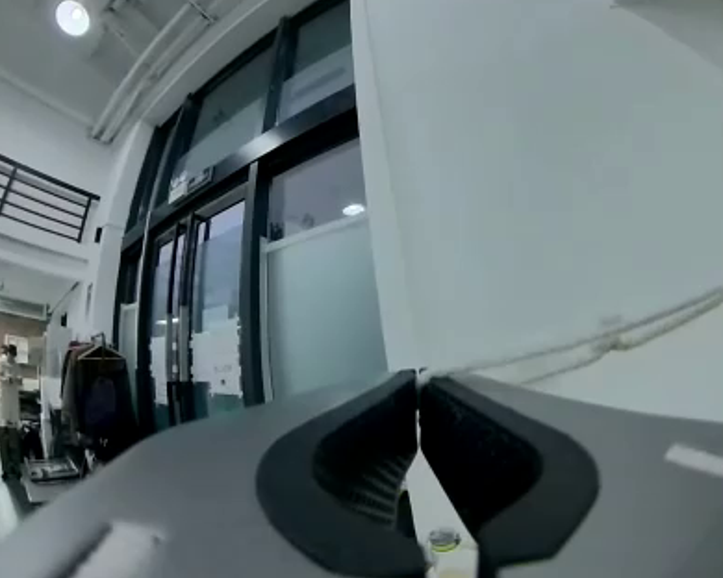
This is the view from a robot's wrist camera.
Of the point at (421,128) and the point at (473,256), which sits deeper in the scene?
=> The point at (421,128) is further.
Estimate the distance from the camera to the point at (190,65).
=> It's 8.4 feet away.
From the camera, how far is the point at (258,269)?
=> Looks like 5.4 feet.
